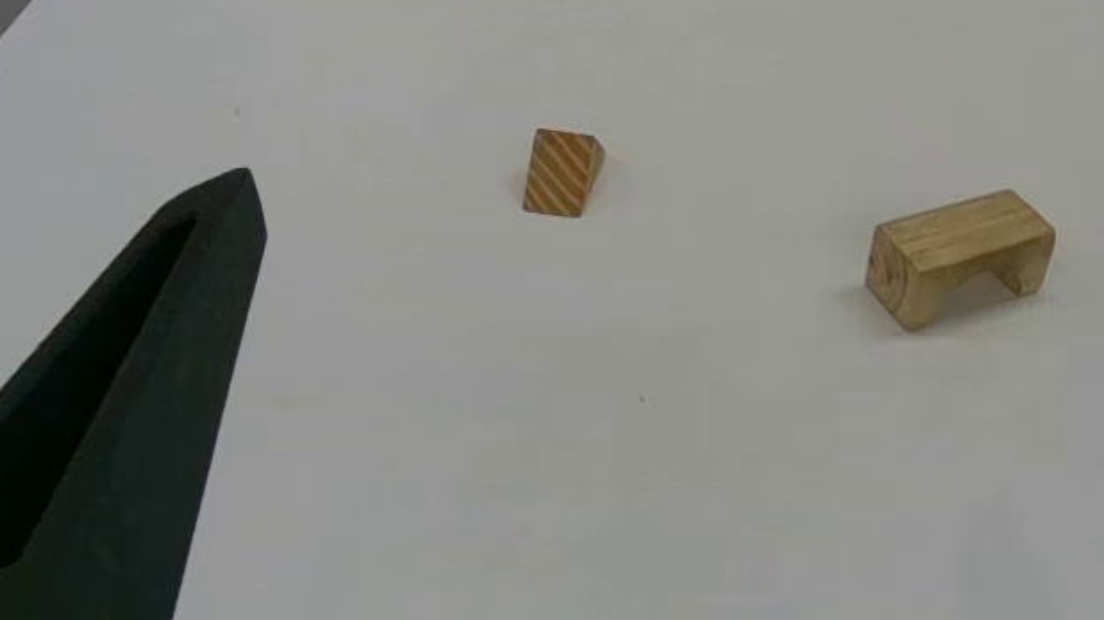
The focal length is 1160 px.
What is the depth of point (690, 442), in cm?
37.5
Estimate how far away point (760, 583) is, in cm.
33.4
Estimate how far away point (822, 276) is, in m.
0.44
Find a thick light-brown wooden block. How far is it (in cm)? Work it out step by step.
Position in the image: (988, 233)
Endpoints: (869, 285), (1051, 228)
Size in pixels = √((1051 − 869)² + (285 − 228)²) = 191 px
Real size ≈ 6.8 cm
Depth = focal length × real size ÷ size in pixels = 1160 × 6.8 ÷ 191 = 41.3 cm
